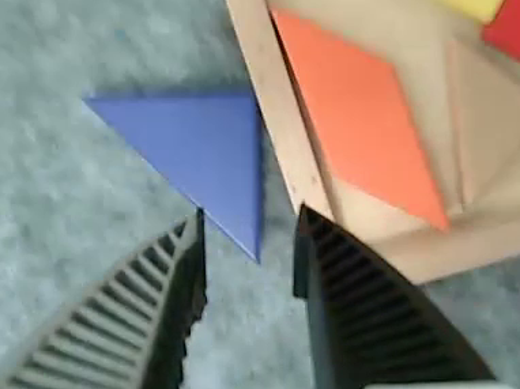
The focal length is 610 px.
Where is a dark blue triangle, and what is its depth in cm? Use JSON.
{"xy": [199, 158], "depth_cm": 17.4}
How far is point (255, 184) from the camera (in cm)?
17.3
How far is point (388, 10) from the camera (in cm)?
16.1
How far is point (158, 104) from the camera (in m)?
0.170
